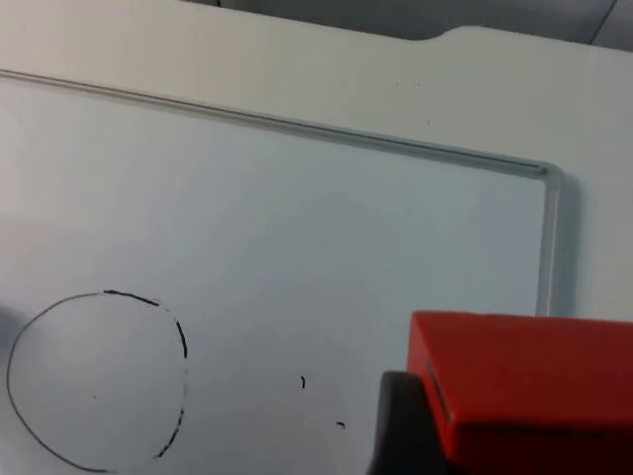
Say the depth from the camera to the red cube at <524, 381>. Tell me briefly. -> About 9 cm from the camera.
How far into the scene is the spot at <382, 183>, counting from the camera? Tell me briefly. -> 51 cm, roughly.
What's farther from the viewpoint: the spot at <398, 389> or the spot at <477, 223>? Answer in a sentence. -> The spot at <477, 223> is more distant.
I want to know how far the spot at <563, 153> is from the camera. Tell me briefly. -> Around 52 cm.
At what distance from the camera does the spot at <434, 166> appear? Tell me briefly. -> Approximately 52 cm.
